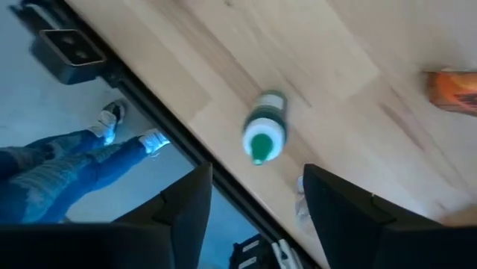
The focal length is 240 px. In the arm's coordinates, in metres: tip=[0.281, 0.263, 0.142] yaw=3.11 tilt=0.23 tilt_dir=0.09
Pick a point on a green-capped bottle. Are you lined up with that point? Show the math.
Green-capped bottle: pixel (264, 140)
Going straight down, the gripper lands at: (273, 126)
Gap right in the image ~ -0.005 m
Gap up in the image ~ -0.007 m
Image right, in the arm's axes = (cos(yaw), sin(yaw)) = (cos(3.11), sin(3.11)) = (-1.000, 0.032)
Image up, in the arm's axes = (-sin(yaw), cos(yaw)) = (-0.032, -1.000)
Move = gap right * image right + gap up * image up = -0.005 * (-1.000, 0.032) + (-0.007) * (-0.032, -1.000) = (0.005, 0.007) m
Goal = tip + move = (0.281, 0.263) + (0.005, 0.007) = (0.286, 0.270) m
Distance to move = sqrt(0.005**2 + 0.007**2) = 0.009 m
Lined up (within 0.02 m)? 0.009 < 0.02, so yes
